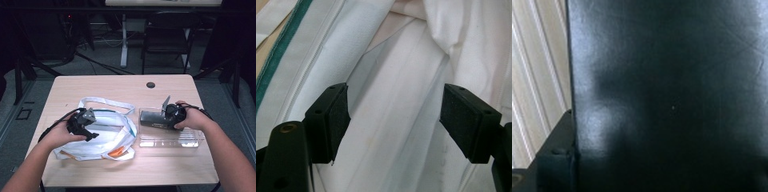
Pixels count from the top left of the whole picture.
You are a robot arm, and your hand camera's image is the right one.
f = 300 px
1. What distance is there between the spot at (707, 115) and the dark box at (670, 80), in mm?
about 13mm
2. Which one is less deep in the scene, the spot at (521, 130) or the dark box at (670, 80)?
the dark box at (670, 80)
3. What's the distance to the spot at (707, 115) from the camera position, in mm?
about 74mm
